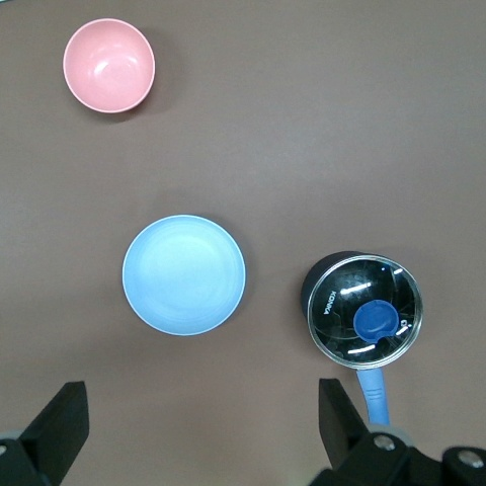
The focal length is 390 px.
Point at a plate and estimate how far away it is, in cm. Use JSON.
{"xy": [182, 263], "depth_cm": 65.4}
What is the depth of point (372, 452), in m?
0.100
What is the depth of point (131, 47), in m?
0.594
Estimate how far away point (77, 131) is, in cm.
63.8
